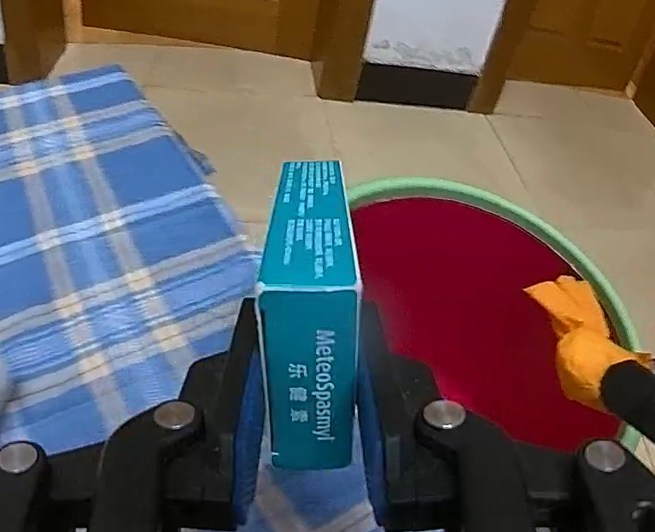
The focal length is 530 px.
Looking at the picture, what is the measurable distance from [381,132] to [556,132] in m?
0.611

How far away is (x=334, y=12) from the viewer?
125.2 cm

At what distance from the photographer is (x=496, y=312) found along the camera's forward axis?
41.9 cm

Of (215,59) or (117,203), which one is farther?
(215,59)

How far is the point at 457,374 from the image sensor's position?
0.488 metres

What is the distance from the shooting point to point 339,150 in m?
1.265

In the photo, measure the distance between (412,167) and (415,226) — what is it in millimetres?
927

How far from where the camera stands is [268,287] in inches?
3.90

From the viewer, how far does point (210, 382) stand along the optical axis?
9.3 centimetres

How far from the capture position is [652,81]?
1.678 meters

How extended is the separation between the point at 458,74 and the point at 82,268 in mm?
1344

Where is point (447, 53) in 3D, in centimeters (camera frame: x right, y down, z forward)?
(33.4, -57.6, 133.5)

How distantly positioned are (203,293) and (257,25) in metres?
1.392

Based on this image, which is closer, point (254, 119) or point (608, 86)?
point (254, 119)

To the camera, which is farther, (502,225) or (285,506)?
(502,225)

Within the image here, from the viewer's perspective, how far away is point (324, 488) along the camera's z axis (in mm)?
203

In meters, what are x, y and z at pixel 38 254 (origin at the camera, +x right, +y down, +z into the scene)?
(-0.153, -0.001, 0.251)
